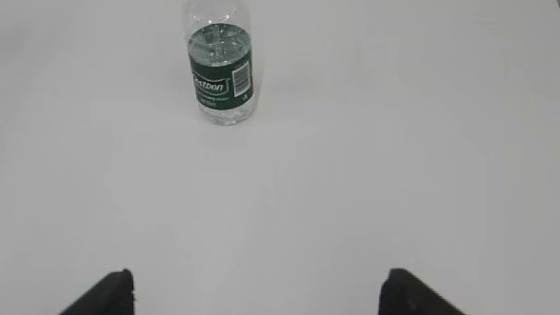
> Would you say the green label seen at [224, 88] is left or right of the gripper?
left
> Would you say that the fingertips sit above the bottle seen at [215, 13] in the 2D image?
no
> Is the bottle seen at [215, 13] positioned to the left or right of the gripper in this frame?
left
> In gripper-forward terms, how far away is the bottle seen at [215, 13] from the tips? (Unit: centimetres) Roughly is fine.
about 31 cm
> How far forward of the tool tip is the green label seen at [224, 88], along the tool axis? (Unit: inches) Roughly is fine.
about 13 in
